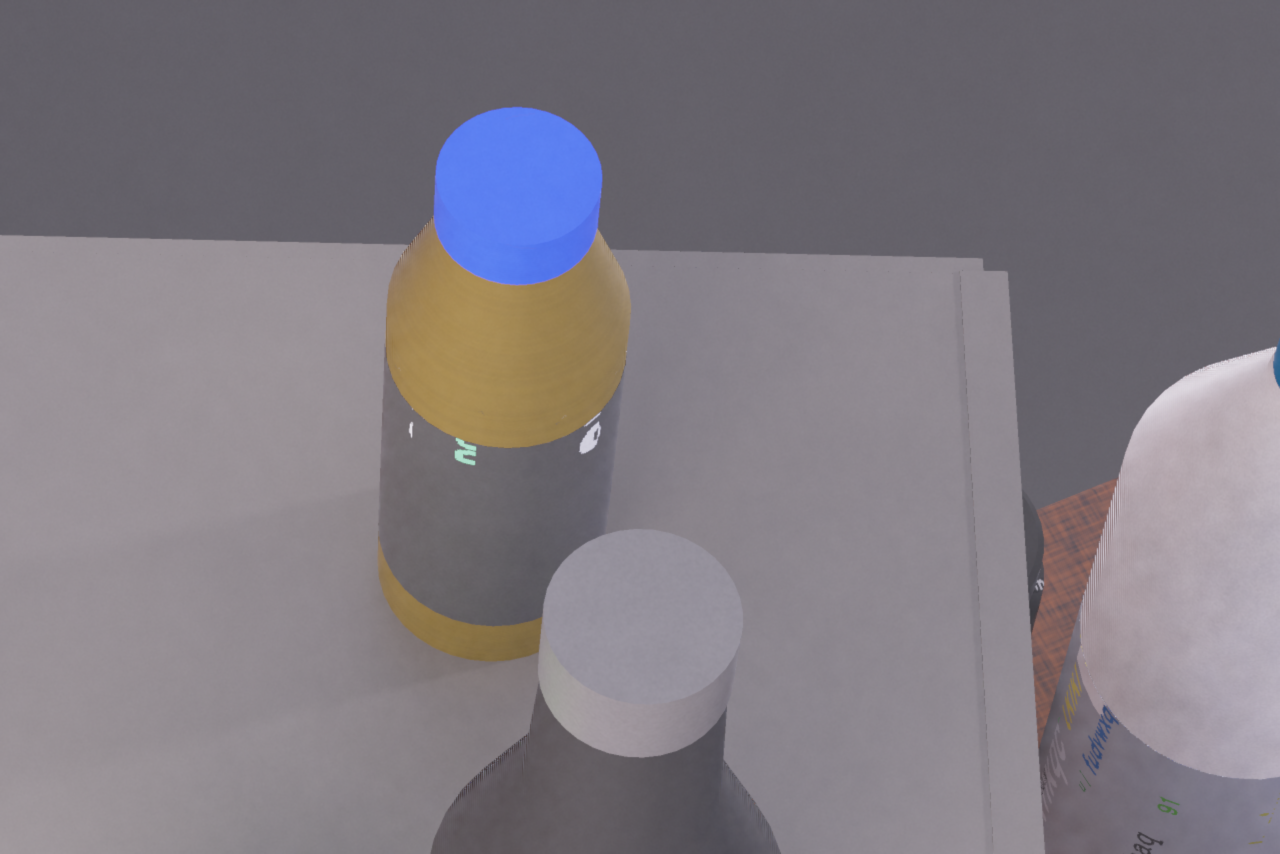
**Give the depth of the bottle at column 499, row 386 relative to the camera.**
about 89.2 centimeters

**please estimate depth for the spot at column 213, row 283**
about 102.2 centimeters

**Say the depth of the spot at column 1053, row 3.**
about 239.9 centimeters

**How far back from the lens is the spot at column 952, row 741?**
about 97.6 centimeters

